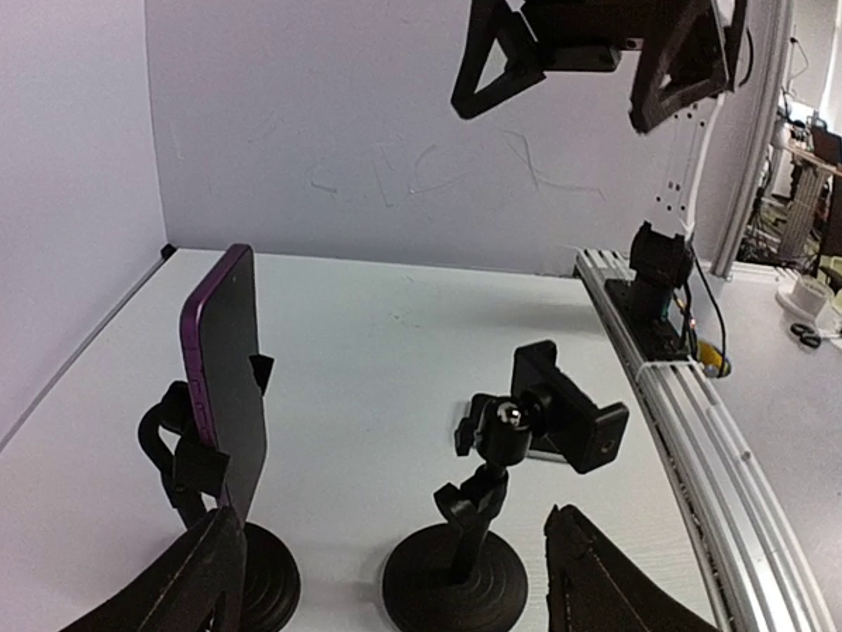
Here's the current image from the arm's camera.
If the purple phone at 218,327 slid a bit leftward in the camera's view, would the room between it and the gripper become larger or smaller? larger
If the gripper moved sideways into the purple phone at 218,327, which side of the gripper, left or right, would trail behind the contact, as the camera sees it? right
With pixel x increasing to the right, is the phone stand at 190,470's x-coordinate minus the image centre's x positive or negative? negative
